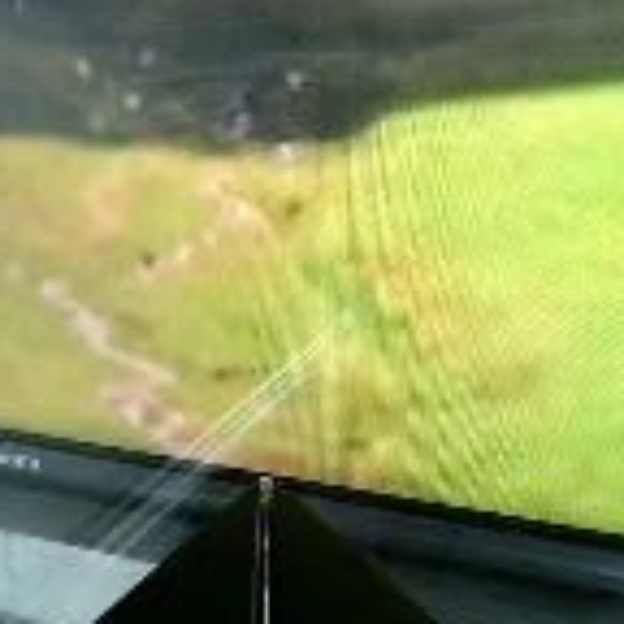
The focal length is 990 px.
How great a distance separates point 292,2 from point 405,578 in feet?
0.618

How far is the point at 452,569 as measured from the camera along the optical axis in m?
0.327

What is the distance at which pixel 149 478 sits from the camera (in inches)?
14.31

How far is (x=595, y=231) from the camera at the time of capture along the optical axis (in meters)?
0.281

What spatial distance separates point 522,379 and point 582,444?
2.6 cm

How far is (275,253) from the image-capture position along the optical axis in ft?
1.044

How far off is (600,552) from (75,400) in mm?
191

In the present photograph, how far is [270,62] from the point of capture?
30.1cm

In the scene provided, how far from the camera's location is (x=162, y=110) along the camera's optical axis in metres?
0.318

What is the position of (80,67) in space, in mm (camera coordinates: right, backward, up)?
(-75, -324, 79)

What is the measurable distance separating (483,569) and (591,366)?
7.9 cm

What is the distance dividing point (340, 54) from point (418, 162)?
3.8 centimetres

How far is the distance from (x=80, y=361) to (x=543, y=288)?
0.168 meters

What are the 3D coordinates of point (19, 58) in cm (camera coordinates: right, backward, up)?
(-9.7, -33.2, 8.4)

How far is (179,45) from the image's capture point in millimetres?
310

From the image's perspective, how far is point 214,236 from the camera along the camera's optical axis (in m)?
0.324

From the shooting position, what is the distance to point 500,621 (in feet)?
1.070

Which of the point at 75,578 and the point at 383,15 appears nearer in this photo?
the point at 383,15

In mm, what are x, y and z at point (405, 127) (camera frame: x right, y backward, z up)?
(27, -292, 53)
